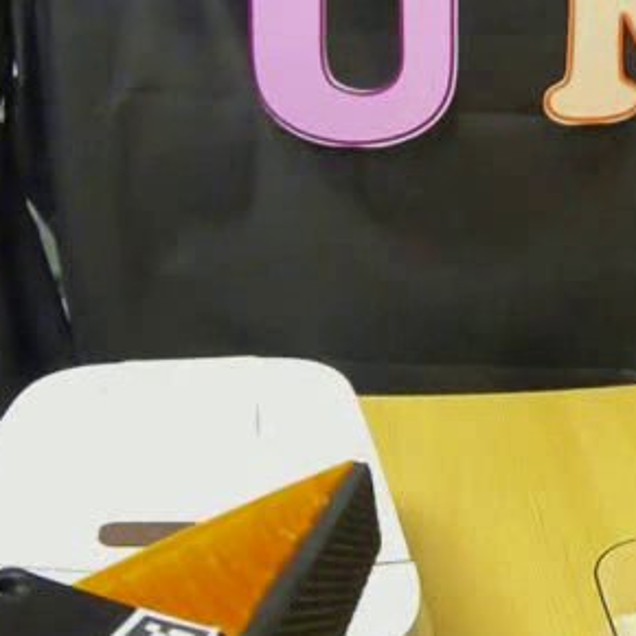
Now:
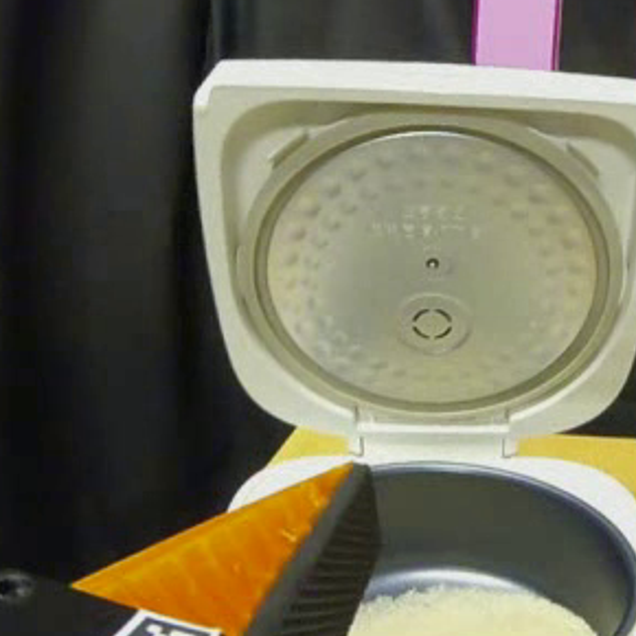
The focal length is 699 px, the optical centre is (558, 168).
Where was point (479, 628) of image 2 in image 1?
hidden
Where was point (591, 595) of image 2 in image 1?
hidden
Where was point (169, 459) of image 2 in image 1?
hidden
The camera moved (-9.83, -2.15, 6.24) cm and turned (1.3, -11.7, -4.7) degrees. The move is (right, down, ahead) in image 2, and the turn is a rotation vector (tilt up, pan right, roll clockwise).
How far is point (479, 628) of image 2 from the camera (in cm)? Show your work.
Same point in image 1: hidden, so can't triangulate
Depth by eye ≈ 33.6 cm
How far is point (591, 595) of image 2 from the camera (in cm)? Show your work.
Same point in image 1: hidden, so can't triangulate
Depth by eye ≈ 33.2 cm
